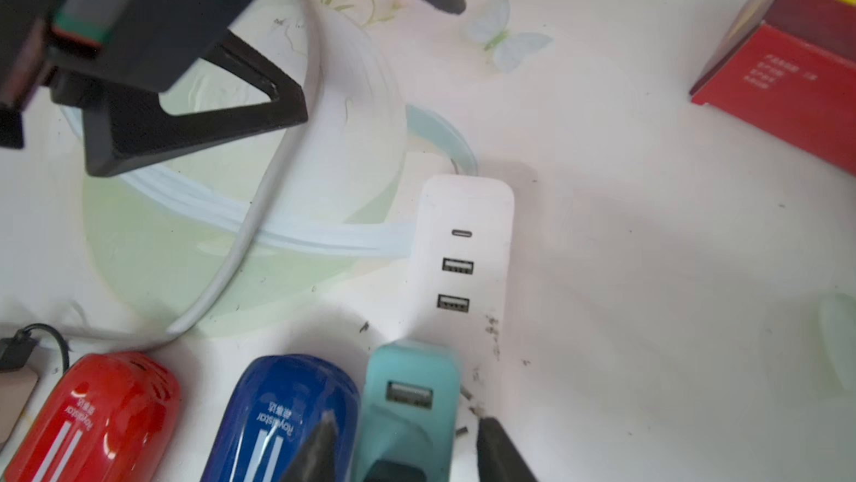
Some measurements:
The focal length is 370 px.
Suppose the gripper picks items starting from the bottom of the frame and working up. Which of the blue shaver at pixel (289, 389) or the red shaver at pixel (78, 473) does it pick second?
the blue shaver
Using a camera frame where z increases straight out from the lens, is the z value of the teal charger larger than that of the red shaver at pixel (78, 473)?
no
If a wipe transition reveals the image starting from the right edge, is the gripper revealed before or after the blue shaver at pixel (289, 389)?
before
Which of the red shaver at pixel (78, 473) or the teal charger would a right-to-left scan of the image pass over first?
the teal charger
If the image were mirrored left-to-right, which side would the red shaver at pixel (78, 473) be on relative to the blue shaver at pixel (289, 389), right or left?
right
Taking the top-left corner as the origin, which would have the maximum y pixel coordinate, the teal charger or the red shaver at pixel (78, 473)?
the red shaver
